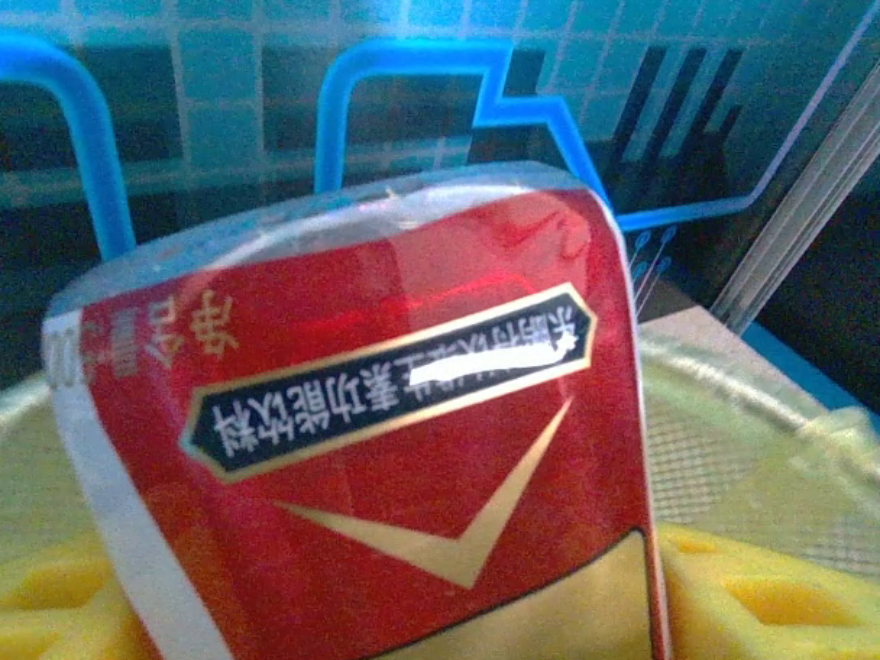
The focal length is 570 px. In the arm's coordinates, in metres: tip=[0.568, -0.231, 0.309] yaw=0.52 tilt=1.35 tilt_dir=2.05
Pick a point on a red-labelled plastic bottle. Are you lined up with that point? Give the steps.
Red-labelled plastic bottle: at (375, 466)
Spot straight below the gripper: (424, 540)
Offset right in the image: about -0.012 m
Offset up in the image: about -0.015 m, ignoring height (the point only appears above the landing spot because of the viewpoint)
Image right, in the arm's axes = (cos(yaw), sin(yaw)) = (cos(0.52), sin(0.52)) = (0.868, 0.497)
Image up, in the arm's axes = (-sin(yaw), cos(yaw)) = (-0.497, 0.868)
Move = offset right * image right + offset up * image up = -0.012 * (0.868, 0.497) + (-0.015) * (-0.497, 0.868) = (-0.003, -0.019) m
New position = tip + move = (0.568, -0.231) + (-0.003, -0.019) = (0.565, -0.250) m
Length of the move = sqrt((-0.003)^2 + (-0.019)^2) = 0.019 m
Lined up (within 0.02 m)? 0.019 < 0.02, so yes
